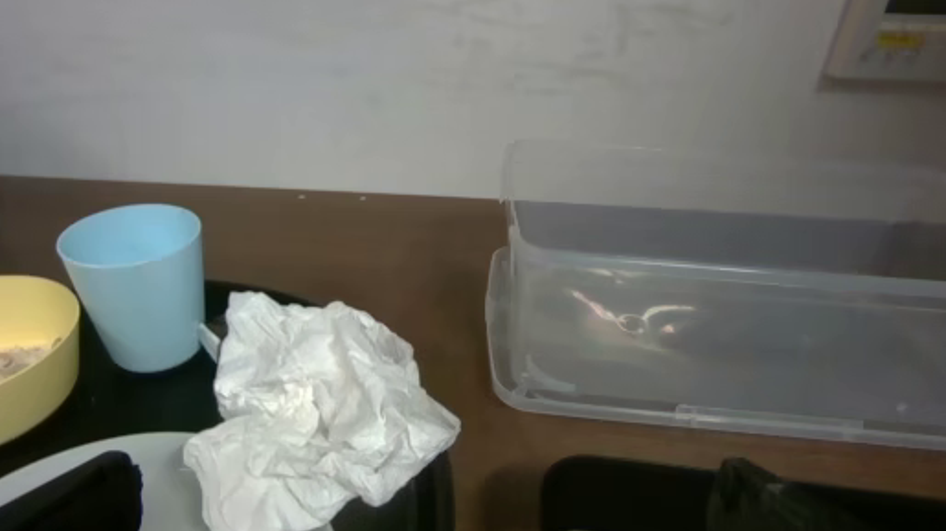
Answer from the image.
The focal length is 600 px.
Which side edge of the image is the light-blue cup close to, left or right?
Left.

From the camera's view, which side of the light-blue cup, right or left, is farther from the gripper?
Left.

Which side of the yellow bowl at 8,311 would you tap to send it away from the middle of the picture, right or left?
Right.

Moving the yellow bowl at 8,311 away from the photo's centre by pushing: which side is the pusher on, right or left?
Right.

